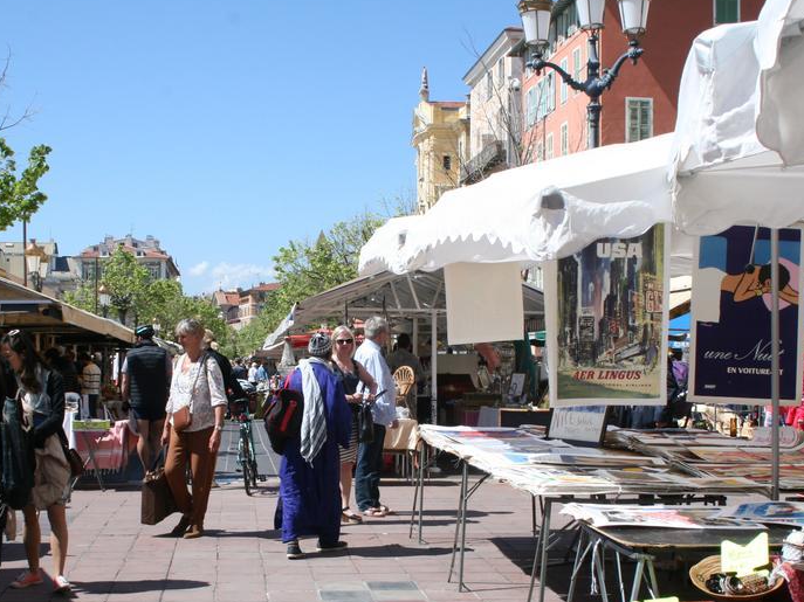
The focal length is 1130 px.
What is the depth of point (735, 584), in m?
3.834
